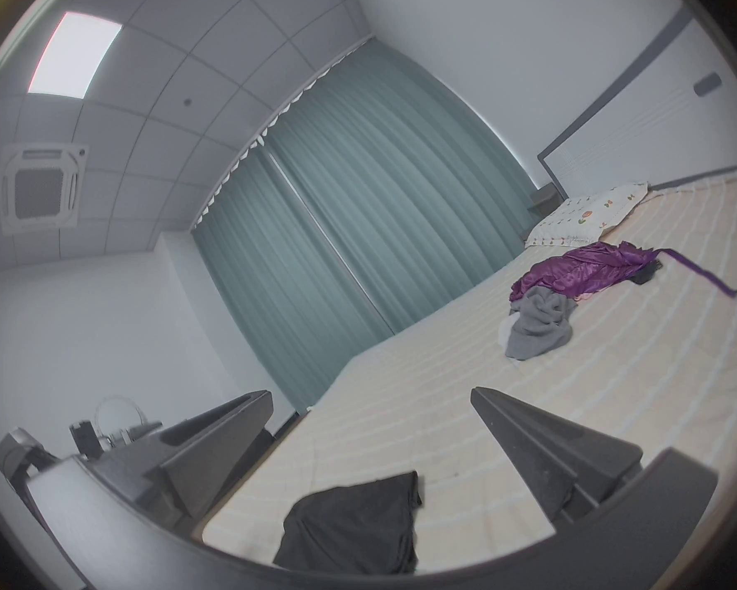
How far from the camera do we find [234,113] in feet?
4.728

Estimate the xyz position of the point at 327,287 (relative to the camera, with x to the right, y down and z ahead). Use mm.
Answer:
(-379, -64, 1962)

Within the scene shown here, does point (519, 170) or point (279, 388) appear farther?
point (279, 388)

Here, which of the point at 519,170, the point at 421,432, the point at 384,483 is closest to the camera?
the point at 384,483

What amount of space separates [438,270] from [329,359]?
135.1 centimetres

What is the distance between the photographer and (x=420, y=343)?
1075 mm

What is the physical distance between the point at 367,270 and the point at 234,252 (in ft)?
5.325

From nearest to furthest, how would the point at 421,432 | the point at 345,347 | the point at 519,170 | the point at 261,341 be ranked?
the point at 421,432
the point at 519,170
the point at 345,347
the point at 261,341

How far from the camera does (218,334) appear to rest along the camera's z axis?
2.121 m

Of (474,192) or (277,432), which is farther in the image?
(277,432)

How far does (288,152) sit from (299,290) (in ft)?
4.604

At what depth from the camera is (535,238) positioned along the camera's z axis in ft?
3.552

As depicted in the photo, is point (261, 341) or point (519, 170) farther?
point (261, 341)

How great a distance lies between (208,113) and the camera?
4.085 ft

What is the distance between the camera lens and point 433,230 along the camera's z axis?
5.292 ft

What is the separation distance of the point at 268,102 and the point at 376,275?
2.077 m

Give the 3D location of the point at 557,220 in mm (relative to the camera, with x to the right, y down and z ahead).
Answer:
(982, -376, 858)

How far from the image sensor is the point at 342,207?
177.4 centimetres

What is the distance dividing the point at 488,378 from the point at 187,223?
11.340 feet

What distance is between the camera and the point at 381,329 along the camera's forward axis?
6.210 ft

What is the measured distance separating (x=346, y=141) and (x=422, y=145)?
2.188 ft

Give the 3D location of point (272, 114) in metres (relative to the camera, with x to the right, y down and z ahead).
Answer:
(-1.026, -1.912, 1.736)

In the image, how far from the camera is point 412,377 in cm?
77.9
